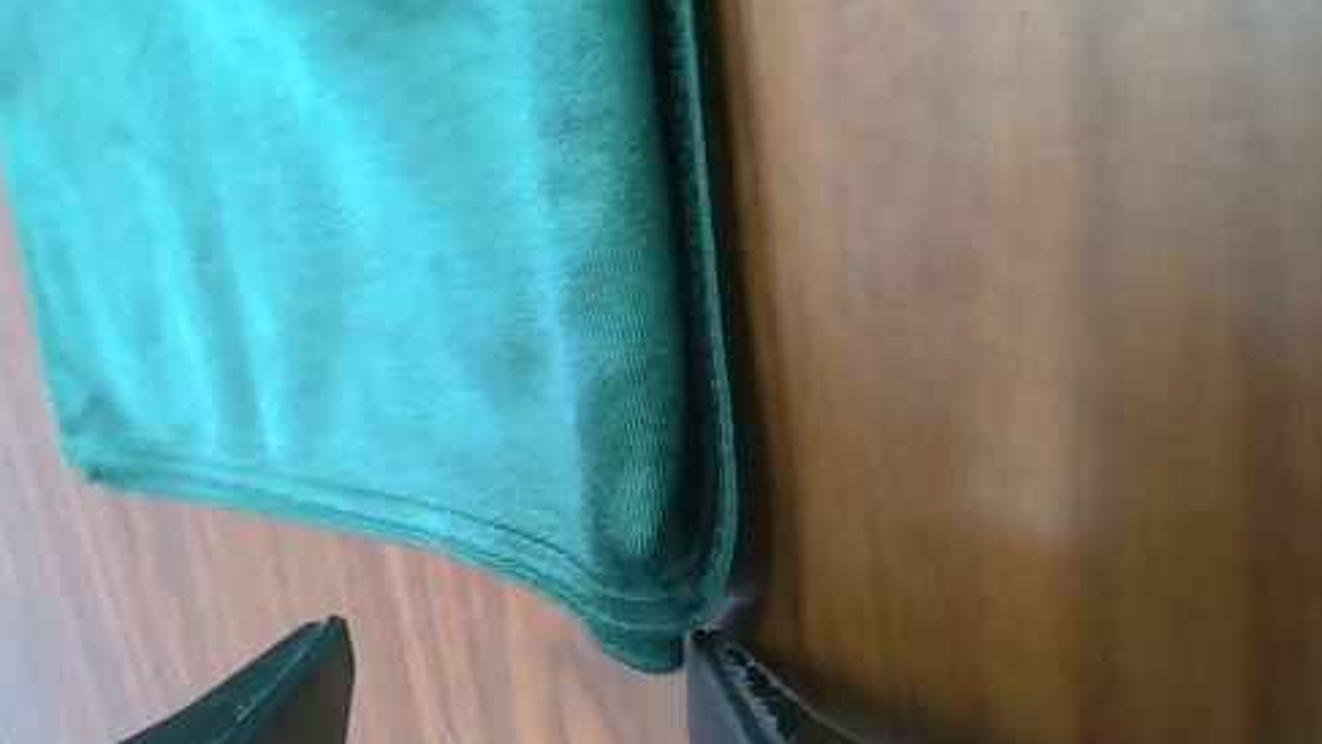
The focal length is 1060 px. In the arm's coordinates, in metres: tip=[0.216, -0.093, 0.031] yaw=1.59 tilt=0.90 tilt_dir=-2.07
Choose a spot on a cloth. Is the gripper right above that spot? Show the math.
Cloth: pixel (327, 80)
Spot straight below the gripper: (577, 620)
Error right in the image: about -0.058 m
Error up in the image: about 0.070 m
Image right, in the arm's axes = (cos(yaw), sin(yaw)) = (cos(1.59), sin(1.59)) = (-0.019, 1.000)
Image up, in the arm's axes = (-sin(yaw), cos(yaw)) = (-1.000, -0.019)
Move = error right * image right + error up * image up = -0.058 * (-0.019, 1.000) + 0.070 * (-1.000, -0.019) = (-0.069, -0.059) m
New position = tip + move = (0.216, -0.093) + (-0.069, -0.059) = (0.147, -0.152) m
Distance to move = sqrt((-0.069)^2 + (-0.059)^2) = 0.091 m
Lined up (within 0.02 m)? 0.091 >= 0.02, so no
